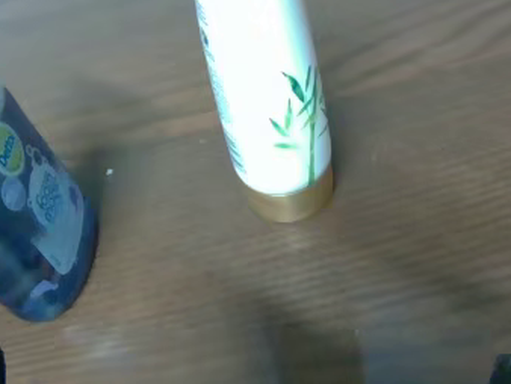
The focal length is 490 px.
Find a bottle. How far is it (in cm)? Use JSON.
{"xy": [256, 38], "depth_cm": 17.2}
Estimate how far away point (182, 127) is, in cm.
31.5
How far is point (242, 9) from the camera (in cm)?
16.6
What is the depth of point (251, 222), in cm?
25.9
